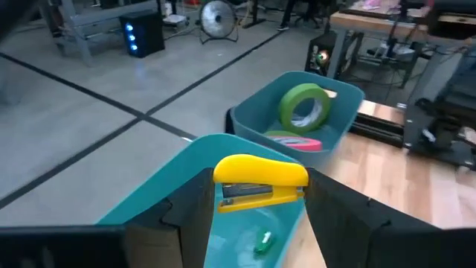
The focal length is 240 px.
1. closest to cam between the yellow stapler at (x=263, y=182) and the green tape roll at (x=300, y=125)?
The yellow stapler.
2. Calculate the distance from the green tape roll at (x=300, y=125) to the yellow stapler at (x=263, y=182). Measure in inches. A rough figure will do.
19 inches.
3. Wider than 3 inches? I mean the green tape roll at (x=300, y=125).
Yep.
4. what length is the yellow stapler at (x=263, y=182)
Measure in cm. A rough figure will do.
4 centimeters.
